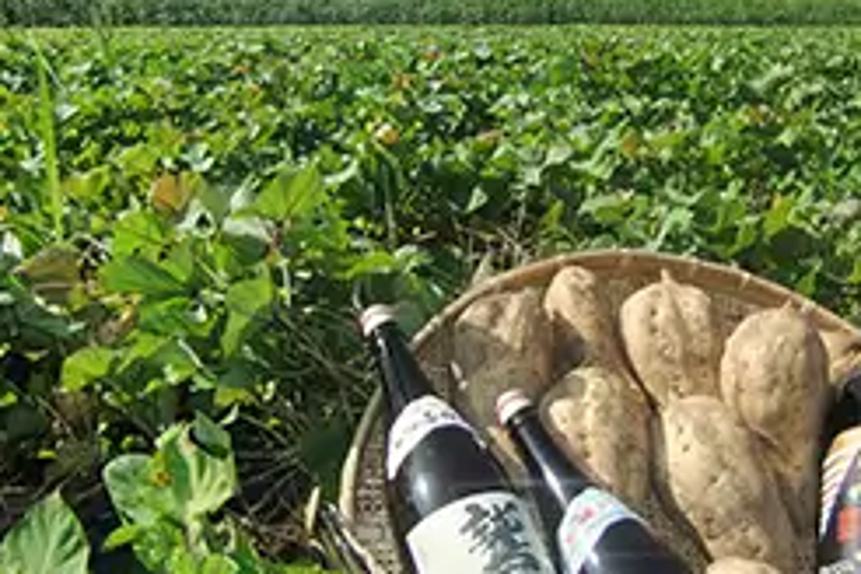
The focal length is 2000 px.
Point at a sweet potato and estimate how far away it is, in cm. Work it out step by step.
Location: (782, 400)
Opposite edges: (764, 309), (810, 537)
Span in the image = √((810 − 764)² + (537 − 309)²) = 233 px
Actual span ≈ 20.1 cm
Depth = focal length × actual span ÷ span in the image = 2000 × 20.1 ÷ 233 = 172.5 cm
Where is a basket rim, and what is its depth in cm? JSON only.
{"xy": [701, 278], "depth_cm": 185.6}
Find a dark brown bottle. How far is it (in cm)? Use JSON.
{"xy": [474, 540], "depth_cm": 150.7}
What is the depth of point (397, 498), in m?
1.590
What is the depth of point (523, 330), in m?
1.711
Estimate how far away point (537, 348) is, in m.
1.720
